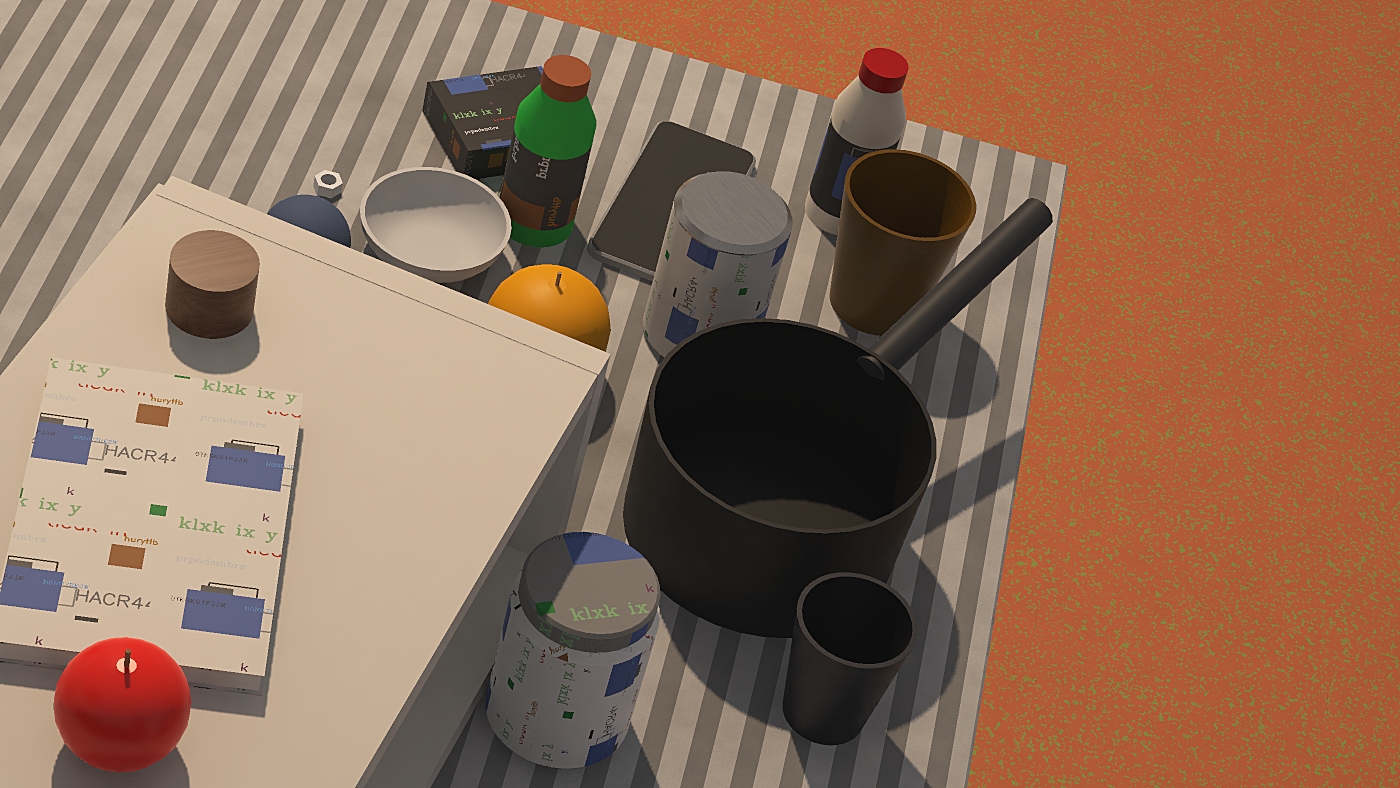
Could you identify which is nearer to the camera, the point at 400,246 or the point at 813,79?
the point at 400,246

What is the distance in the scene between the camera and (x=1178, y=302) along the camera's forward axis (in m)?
3.394

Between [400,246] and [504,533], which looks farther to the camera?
[400,246]

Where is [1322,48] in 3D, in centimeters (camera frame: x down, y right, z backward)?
(-44.5, 80.2, -380.6)

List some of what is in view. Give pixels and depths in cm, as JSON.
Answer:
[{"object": "cup", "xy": [888, 258], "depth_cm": 184.9}, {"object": "book", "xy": [151, 521], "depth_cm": 142.9}]

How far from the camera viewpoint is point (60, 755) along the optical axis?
134.1 cm

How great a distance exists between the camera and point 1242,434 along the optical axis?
325.9 cm

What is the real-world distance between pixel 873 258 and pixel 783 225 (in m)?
0.085

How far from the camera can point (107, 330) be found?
1.532 metres

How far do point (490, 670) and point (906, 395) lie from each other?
0.304 meters

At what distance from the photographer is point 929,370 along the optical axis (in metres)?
1.895

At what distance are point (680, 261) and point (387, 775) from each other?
39.8cm

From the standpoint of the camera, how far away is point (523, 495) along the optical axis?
1.510 metres

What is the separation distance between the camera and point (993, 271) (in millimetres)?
1807

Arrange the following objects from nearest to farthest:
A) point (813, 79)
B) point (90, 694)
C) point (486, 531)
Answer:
point (90, 694)
point (486, 531)
point (813, 79)

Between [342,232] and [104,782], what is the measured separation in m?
0.548

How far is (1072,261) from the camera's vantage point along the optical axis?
3.407 meters

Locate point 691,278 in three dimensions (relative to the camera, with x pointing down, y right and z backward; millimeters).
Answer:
(-70, -5, -1797)
